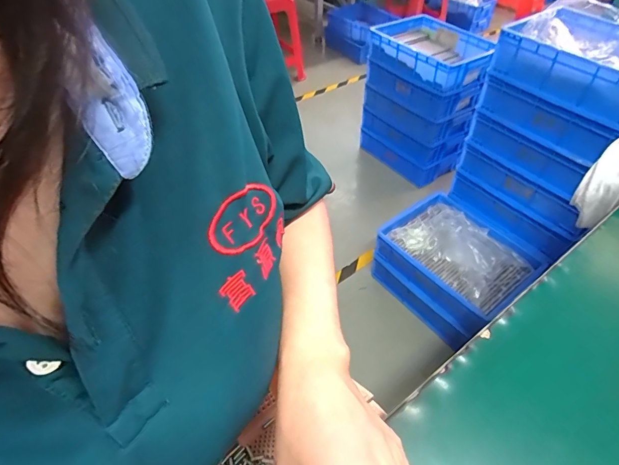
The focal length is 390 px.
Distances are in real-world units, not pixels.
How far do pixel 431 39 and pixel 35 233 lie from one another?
158.6 cm

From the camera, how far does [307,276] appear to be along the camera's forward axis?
0.297 m

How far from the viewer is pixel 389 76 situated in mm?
1403

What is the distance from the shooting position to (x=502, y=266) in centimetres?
103.0

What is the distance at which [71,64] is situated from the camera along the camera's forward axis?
147 mm

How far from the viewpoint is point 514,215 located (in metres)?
1.052

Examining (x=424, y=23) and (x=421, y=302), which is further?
(x=424, y=23)

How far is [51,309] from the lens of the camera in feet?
0.508

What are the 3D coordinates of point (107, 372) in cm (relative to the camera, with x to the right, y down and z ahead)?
(-8.2, 5.7, 16.7)

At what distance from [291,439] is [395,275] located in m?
0.987

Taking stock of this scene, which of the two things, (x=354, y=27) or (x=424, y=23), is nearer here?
(x=424, y=23)

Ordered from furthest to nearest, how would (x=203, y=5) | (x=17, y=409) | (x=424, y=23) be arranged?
(x=424, y=23) > (x=203, y=5) > (x=17, y=409)

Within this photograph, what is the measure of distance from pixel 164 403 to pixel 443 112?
133.5 centimetres

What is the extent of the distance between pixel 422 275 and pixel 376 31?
0.863 meters

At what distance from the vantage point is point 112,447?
0.174 meters

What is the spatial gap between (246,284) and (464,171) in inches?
41.74

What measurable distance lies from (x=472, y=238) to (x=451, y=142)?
0.498 meters

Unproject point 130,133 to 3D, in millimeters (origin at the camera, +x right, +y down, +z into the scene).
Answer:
(-65, -36, 149)

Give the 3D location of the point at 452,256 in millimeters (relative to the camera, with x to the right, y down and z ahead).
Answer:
(401, 68, 1061)

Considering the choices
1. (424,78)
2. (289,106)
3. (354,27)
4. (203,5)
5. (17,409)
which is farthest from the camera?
(354,27)

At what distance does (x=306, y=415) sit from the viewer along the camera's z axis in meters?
0.220

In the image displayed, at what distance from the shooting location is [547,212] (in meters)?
0.970

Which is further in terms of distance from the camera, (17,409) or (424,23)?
(424,23)
